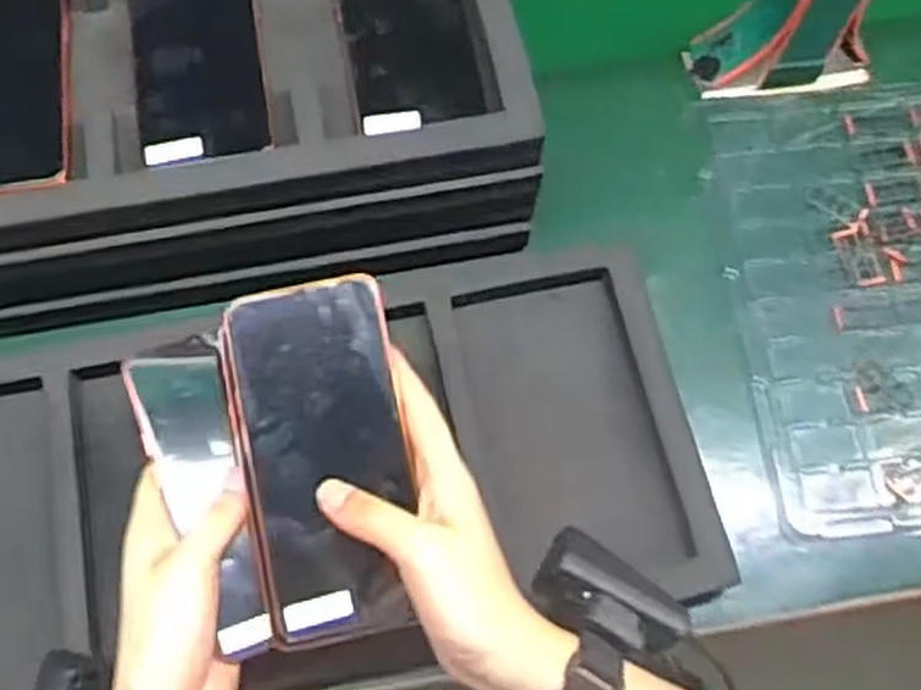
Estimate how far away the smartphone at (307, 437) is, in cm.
47.0
